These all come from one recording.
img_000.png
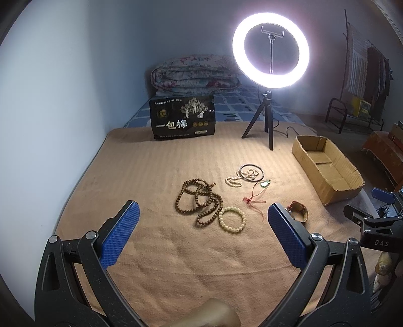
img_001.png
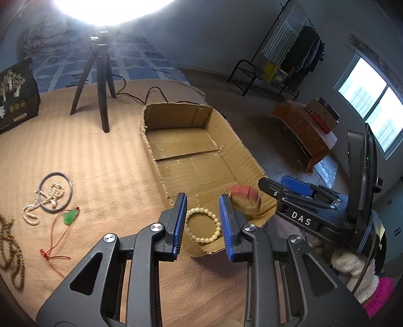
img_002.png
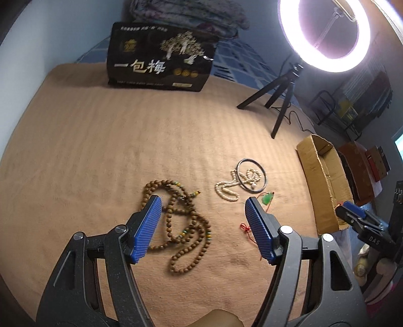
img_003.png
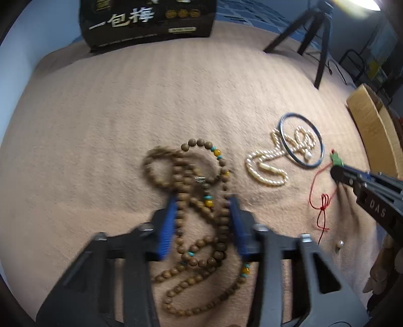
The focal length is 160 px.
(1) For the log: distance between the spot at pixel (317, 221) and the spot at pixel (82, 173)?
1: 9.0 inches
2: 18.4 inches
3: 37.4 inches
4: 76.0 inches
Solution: 1
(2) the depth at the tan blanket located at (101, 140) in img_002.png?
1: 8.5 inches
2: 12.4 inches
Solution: 1
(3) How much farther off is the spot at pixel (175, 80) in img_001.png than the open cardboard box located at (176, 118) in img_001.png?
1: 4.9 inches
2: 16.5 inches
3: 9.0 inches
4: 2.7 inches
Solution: 3
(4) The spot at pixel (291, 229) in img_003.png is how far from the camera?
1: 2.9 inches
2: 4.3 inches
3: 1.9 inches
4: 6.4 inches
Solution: 2
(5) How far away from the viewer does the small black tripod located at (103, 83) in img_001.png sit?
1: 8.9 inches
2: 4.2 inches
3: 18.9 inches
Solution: 1
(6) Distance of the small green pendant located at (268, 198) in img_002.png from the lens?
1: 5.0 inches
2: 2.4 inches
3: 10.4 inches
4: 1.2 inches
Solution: 3
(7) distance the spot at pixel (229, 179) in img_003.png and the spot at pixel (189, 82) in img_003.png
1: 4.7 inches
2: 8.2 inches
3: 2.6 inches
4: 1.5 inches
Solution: 1
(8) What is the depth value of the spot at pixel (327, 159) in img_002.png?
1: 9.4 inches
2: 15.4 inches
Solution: 2
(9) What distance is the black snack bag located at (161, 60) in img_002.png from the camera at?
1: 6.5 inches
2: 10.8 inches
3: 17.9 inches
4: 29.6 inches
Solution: 2
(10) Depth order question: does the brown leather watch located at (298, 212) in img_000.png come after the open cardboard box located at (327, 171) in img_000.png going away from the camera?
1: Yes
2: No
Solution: 2
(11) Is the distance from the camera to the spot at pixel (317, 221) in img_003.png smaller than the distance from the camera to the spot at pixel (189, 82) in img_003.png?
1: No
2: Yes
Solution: 2
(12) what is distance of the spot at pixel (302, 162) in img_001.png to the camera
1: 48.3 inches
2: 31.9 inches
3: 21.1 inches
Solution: 1
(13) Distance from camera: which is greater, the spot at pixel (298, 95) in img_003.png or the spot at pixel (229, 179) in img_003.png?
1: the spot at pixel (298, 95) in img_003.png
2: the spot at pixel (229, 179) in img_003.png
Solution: 1
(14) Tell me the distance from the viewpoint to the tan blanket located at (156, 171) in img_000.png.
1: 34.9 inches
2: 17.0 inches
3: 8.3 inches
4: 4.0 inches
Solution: 2
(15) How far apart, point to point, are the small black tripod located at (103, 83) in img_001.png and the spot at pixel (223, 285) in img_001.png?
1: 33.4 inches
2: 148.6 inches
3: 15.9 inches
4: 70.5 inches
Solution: 3
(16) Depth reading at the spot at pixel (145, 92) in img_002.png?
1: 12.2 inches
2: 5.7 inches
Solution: 1
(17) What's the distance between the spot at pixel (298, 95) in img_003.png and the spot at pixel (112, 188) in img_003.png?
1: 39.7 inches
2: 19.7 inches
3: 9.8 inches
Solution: 3
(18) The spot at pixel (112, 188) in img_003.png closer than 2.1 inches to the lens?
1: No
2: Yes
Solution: 1
